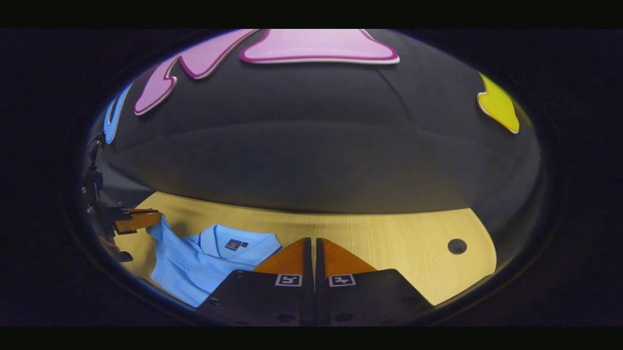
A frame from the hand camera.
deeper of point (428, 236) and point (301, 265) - point (428, 236)
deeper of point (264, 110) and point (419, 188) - point (419, 188)
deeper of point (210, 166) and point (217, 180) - point (217, 180)
